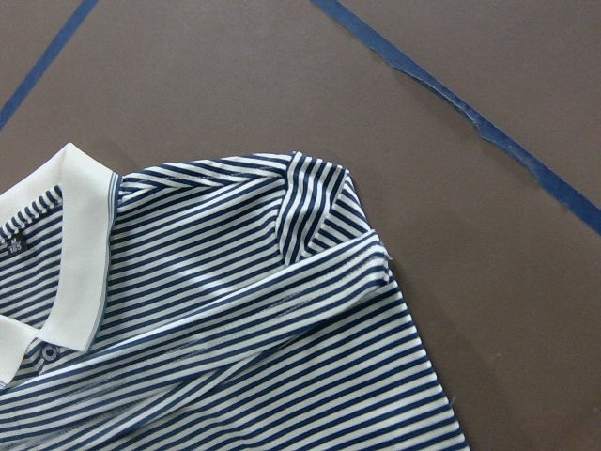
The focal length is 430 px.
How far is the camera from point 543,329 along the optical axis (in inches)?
9.02

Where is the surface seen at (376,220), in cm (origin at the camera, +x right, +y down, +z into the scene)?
(4.3, -0.2, 25.1)

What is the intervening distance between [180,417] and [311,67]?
0.22m

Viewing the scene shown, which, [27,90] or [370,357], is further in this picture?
[27,90]

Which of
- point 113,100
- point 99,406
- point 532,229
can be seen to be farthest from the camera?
point 113,100

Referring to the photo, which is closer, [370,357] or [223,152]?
[370,357]

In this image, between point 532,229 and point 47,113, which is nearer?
point 532,229

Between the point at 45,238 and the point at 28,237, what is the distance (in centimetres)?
1.3

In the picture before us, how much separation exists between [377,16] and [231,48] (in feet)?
0.30

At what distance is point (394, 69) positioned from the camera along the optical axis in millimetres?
252

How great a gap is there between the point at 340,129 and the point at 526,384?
0.17 m

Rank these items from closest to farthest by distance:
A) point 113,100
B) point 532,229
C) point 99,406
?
point 532,229
point 99,406
point 113,100

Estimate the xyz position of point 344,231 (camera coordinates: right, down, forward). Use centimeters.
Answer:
(2.4, 0.4, 24.5)

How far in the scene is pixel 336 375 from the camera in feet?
0.79

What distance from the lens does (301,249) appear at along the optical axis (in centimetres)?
24.9

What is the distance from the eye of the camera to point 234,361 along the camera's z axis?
245 mm

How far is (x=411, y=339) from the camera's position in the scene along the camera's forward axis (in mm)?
236

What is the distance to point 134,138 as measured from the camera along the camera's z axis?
28.6 centimetres

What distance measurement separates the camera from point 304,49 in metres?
0.26

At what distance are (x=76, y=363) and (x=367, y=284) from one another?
183 millimetres

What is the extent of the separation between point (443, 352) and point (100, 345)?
0.20 meters

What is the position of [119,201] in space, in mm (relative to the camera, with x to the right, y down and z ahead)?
(-114, -14, 273)

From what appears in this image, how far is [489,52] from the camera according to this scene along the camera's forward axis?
0.24m
